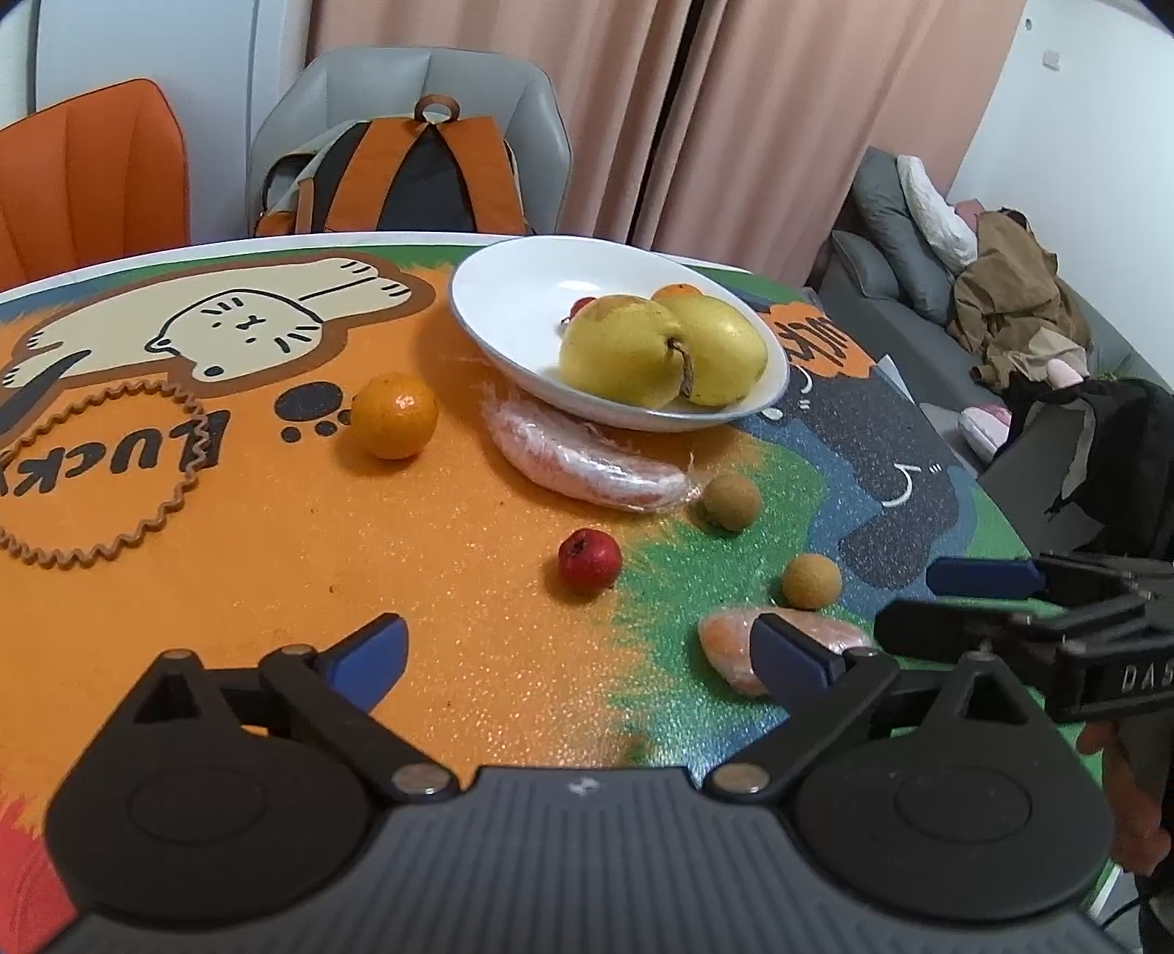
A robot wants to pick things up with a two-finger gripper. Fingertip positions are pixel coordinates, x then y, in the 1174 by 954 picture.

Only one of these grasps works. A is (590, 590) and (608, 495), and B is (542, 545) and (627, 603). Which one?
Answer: B

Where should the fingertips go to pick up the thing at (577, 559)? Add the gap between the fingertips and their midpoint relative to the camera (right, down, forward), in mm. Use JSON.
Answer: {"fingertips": [[566, 628], [599, 525]], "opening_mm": 54, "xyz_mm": [1, 34, 218]}

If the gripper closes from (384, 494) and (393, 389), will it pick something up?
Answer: Yes

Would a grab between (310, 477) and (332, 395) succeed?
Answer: No

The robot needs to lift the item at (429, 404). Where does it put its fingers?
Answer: [[347, 404], [464, 456]]

